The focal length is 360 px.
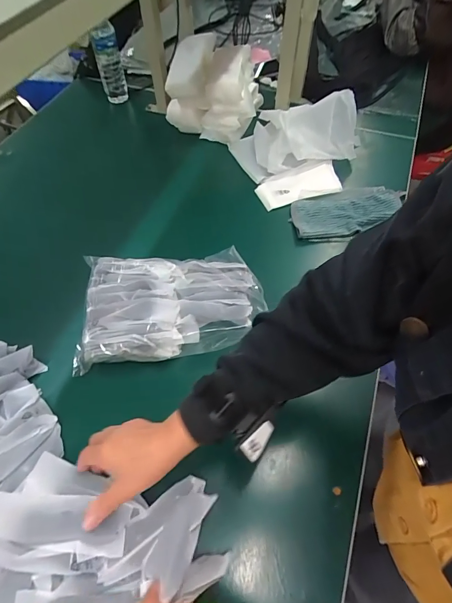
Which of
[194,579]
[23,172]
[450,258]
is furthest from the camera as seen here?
[23,172]

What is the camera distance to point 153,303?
1.855ft

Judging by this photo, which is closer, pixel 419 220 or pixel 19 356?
pixel 419 220

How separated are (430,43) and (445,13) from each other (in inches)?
2.68

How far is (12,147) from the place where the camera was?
86.8 cm

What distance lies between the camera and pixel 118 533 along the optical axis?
1.404 feet

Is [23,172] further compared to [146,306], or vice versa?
[23,172]

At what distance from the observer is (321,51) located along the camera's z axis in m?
1.206

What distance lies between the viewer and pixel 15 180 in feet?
3.021

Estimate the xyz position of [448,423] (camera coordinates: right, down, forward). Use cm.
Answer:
(13.7, 7.5, 22.0)

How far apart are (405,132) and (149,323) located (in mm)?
834

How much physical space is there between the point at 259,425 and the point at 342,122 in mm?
711

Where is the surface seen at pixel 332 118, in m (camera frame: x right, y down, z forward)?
(0.236, -0.405, 0.793)

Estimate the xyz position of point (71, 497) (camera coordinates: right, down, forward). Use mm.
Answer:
(-185, 235, 428)

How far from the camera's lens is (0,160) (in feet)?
2.903

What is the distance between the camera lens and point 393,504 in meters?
0.353

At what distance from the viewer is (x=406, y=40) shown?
40.82 inches

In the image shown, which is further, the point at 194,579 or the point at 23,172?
the point at 23,172

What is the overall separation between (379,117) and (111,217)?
79.9 cm

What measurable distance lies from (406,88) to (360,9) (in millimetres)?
537

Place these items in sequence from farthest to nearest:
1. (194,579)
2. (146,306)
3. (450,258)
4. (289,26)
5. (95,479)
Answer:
(289,26), (146,306), (95,479), (194,579), (450,258)

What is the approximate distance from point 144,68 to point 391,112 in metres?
0.749

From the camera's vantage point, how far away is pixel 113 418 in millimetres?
616
